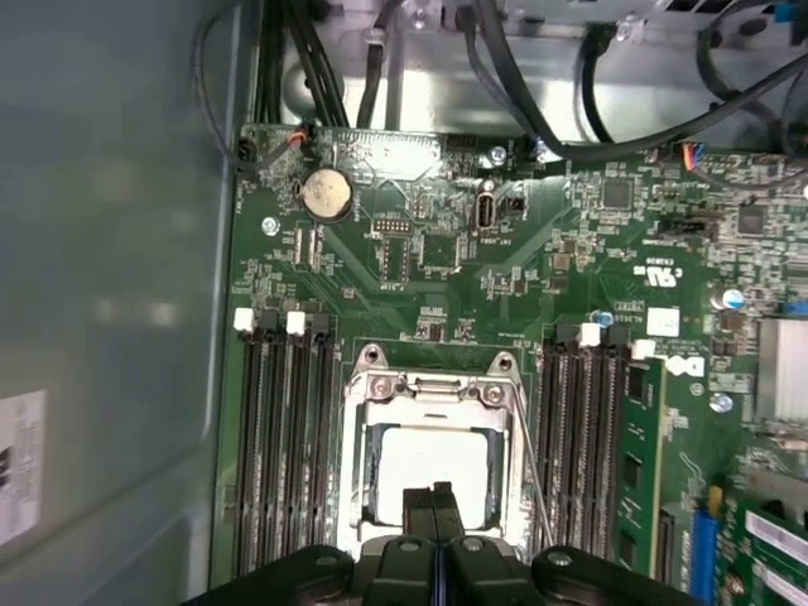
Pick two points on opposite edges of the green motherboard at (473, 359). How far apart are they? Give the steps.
Real span ~ 22.5 cm
Edges: (225, 356), (758, 363)
Apparent span = sqrt((758 - 225)**2 + (363 - 356)**2) = 533 px
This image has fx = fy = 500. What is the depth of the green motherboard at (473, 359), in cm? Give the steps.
Depth = focal length * real span / apparent span = 500 * 22.5 / 533 = 21.1 cm
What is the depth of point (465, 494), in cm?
20.0
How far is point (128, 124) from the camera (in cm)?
13.1
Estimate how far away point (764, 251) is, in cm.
21.1
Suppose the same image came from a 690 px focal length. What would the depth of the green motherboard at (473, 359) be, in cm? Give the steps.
Depth = focal length * real span / apparent span = 690 * 22.5 / 533 = 29.1 cm
